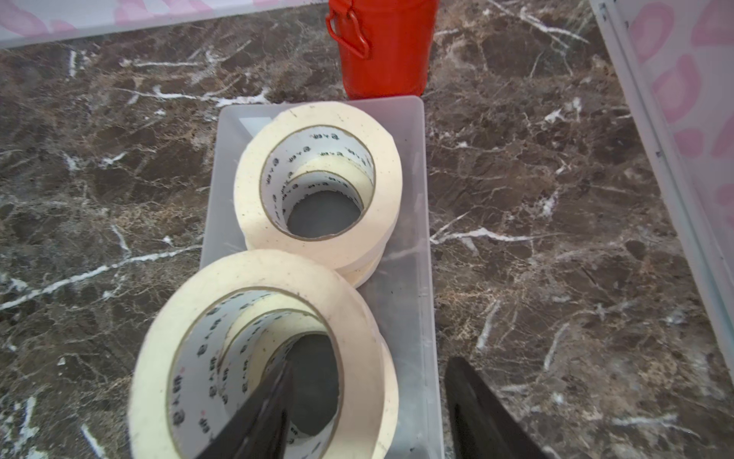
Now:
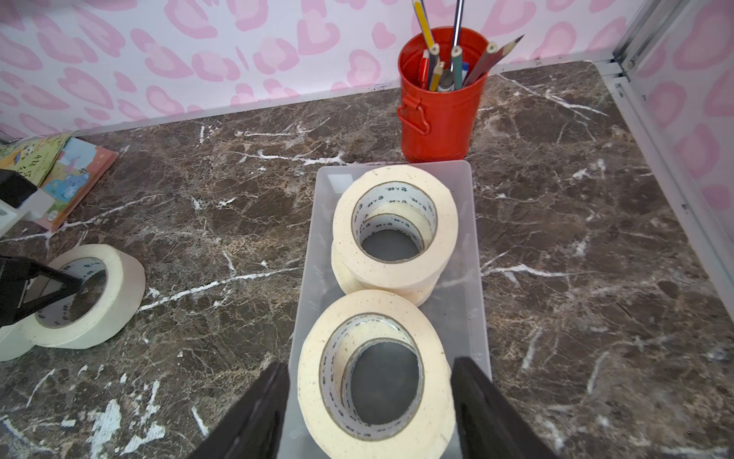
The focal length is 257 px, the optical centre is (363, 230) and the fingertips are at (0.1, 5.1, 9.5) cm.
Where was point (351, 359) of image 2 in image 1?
[274, 353]
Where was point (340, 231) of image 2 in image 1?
[244, 198]
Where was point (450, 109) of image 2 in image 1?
[395, 17]
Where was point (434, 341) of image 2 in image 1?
[367, 328]
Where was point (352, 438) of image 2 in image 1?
out of view
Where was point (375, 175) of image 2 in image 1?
[294, 116]
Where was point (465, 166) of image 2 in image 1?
[417, 104]
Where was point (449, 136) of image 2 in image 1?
[397, 62]
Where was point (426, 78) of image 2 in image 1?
out of view
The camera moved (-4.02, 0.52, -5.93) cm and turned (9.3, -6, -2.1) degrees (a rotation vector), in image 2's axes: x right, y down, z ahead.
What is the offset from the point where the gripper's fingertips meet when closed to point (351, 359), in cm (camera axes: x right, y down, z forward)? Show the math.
In image 1: (274, 353)
Lens distortion: small
Without the rotation = (274, 353) rotated by (-9.3, 6, 2.1) degrees = (291, 401)
Disparity in x = 291 - 351 = -60 px
Pixels from centre = 291 - 363 = -72 px
Depth = (focal length · move right - pixels from centre · move ahead) / disparity = (257 · (-4.02) - (-72) · (-5.93)) / (-60) = (-1033.14 - 426.96) / (-60) = -1460.1 / (-60) = 24.3 cm
Right of the camera ≈ -1.2 cm
Down from the camera ≈ 11.4 cm
From the fingertips = (right, down, depth) - fingertips = (-1.2, 11.4, 24.3) - (0.1, 5.1, 9.5) = (-1.3, 6.3, 14.8) cm
Is that point where the fingertips would close? no
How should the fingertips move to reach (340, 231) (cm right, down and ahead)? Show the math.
In image 1: (244, 198)
Lens distortion: small
Without the rotation = (244, 198) rotated by (-9.3, 6, 2.1) degrees = (277, 237)
Disparity in x = 277 - 340 = -63 px
Pixels from centre = 277 - 363 = -86 px
Depth = (focal length · move right - pixels from centre · move ahead) / disparity = (257 · (-4.02) - (-86) · (-5.93)) / (-63) = (-1033.14 - 509.98) / (-63) = -1543.12 / (-63) = 24.5 cm
Right of the camera = (x - centre x) · depth / focal length = (340 - 363) · 24.5 / 257 = -2.2 cm
Down from the camera = (y - centre y) · depth / focal length = (231 - 230) · 24.5 / 257 = 0.1 cm
From the fingertips = (right, down, depth) - fingertips = (-2.2, 0.1, 24.5) - (0.1, 5.1, 9.5) = (-2.3, -5.0, 15.0) cm
Is that point where the fingertips would close? no
